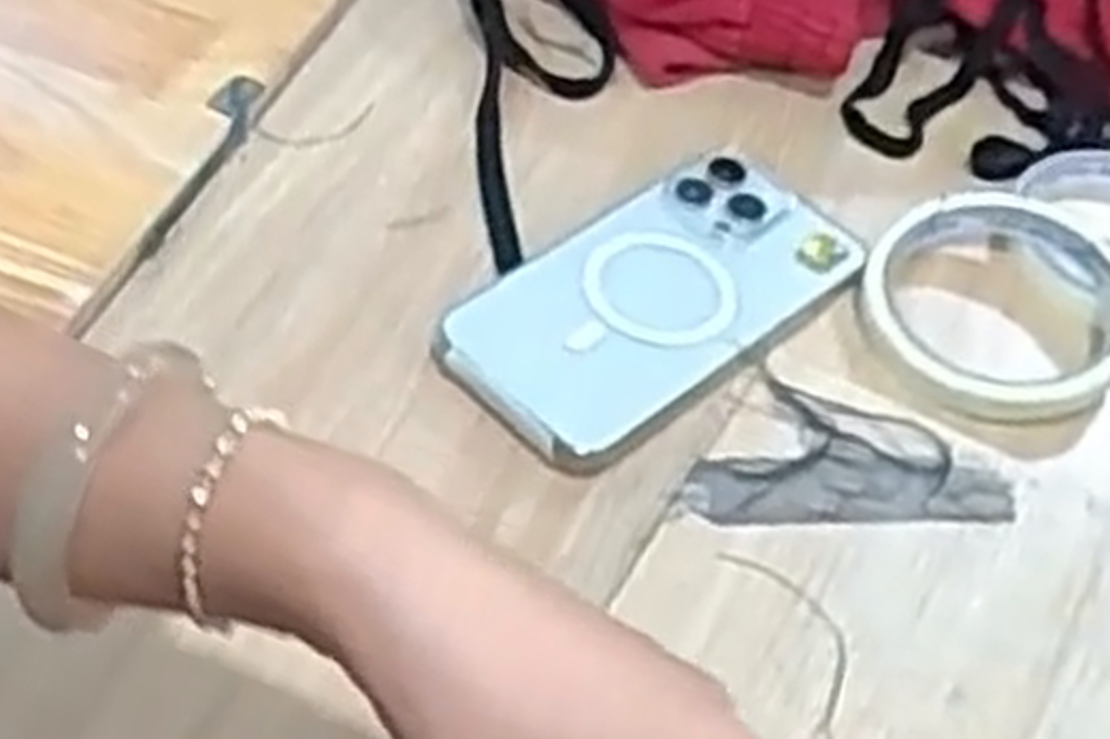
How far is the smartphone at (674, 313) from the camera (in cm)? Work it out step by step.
Edges: (492, 415), (797, 196)
Real size across the view: about 13.6 cm
Apparent size = sqrt((797 - 492)^2 + (415 - 196)^2) = 375 px
Focal length: about 1700 px
Depth = focal length * real size / apparent size = 1700 * 13.6 / 375 = 61.7 cm
